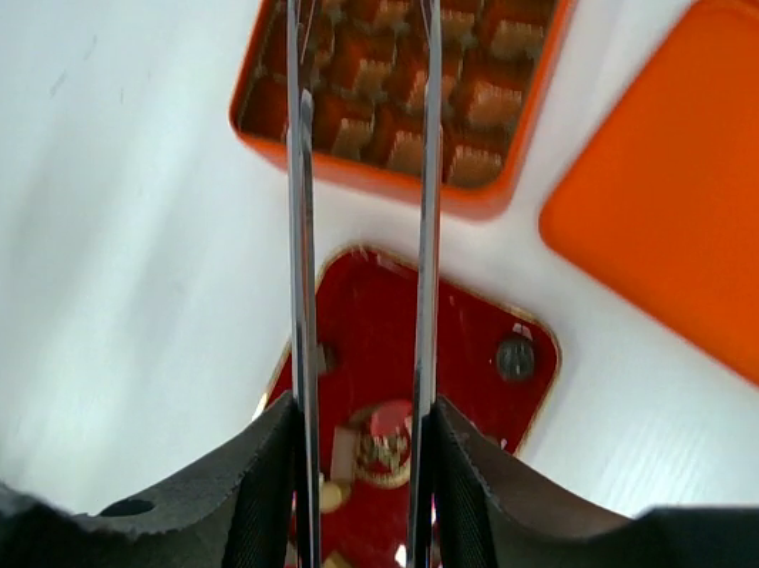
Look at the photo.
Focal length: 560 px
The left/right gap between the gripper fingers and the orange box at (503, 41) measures 8.6 cm to the right.
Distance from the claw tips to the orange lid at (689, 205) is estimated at 28.3 cm.
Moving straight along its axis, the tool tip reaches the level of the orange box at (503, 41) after 29.8 cm.
